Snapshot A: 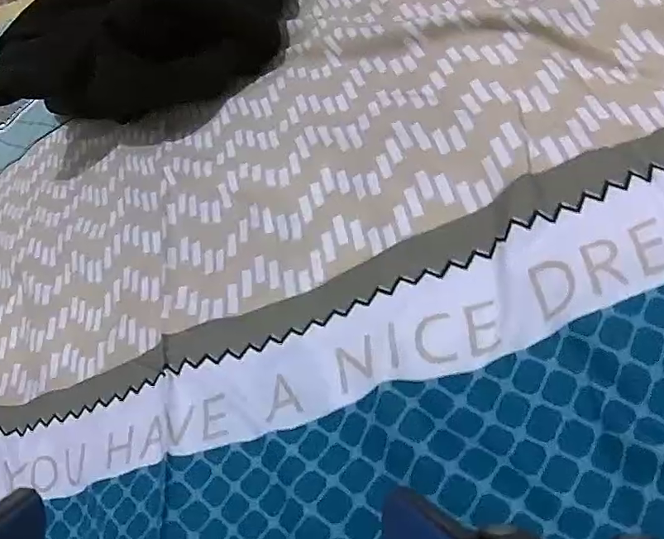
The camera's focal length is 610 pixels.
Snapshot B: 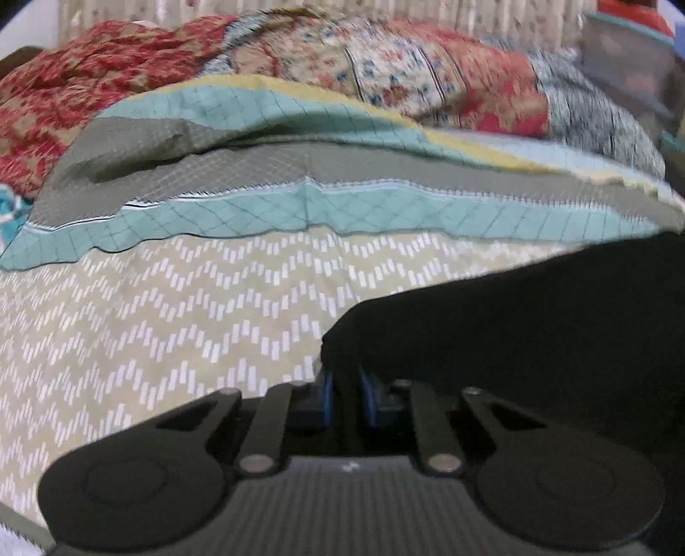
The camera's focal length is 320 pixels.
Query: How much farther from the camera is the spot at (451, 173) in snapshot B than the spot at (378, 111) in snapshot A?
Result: 9.5 centimetres
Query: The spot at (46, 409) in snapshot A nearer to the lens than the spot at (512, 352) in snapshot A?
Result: no
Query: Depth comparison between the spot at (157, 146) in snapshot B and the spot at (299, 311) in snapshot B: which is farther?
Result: the spot at (157, 146) in snapshot B
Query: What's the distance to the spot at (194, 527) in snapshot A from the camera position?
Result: 19.8 centimetres
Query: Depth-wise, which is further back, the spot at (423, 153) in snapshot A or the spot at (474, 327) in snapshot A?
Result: the spot at (423, 153) in snapshot A
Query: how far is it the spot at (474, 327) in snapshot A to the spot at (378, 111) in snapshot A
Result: 12.8 centimetres
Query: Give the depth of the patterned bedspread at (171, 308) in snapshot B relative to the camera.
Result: 20.9 centimetres
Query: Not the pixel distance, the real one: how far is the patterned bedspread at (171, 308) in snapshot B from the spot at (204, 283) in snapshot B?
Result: 3.3 centimetres
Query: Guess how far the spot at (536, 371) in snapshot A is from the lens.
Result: 18.3 centimetres
